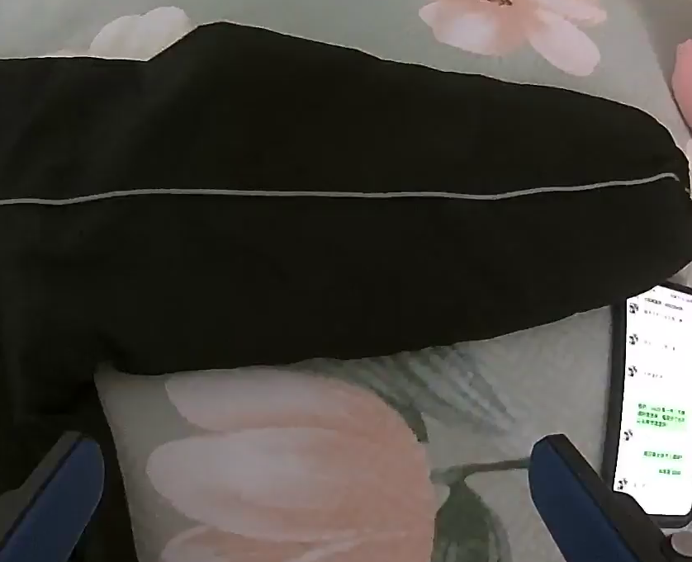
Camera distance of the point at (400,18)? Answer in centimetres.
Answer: Approx. 38.7 centimetres
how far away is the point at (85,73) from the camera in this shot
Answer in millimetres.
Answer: Approx. 315 millimetres
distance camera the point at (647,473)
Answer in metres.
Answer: Approx. 0.250 metres
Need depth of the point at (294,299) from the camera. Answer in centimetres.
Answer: Approx. 26.8 centimetres
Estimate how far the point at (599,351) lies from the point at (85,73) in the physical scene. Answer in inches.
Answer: Approx. 15.8 inches
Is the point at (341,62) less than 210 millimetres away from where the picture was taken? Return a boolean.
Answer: False
